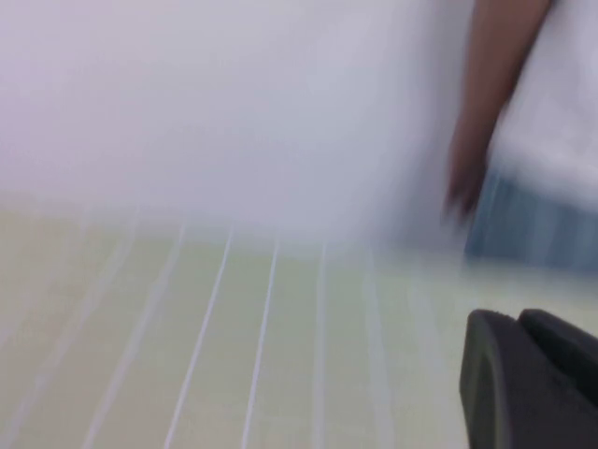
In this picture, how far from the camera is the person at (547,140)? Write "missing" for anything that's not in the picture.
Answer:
26.0 inches.
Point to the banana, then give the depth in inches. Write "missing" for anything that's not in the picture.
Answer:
missing
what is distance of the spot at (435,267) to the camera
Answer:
23.6 inches.
